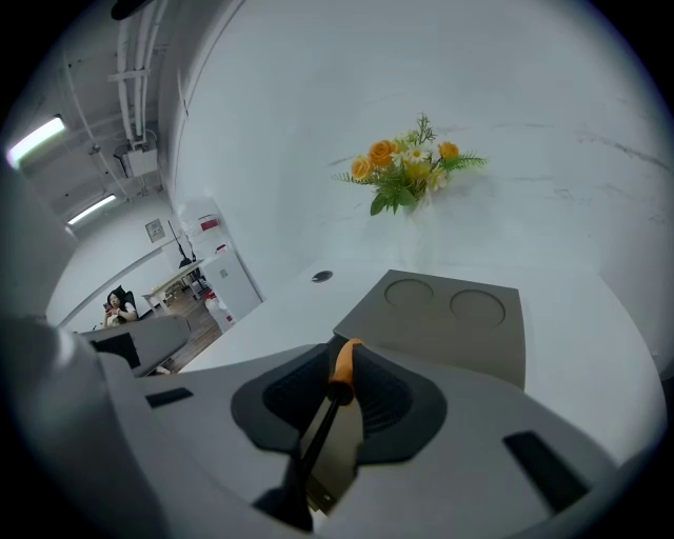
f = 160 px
farther target (the grey container at pixel [452, 326], point [224, 310]): point [224, 310]
point [235, 172] camera depth: 62.6cm
point [317, 162] ↔ the grey container at pixel [452, 326] distance: 48.1cm
viewer distance to point [317, 162]: 40.0cm
spatial distance point [224, 310] to point [241, 302]: 31.2cm
real distance point [424, 162] to point [388, 330]: 25.0cm
distance camera to point [388, 330]: 19.3cm
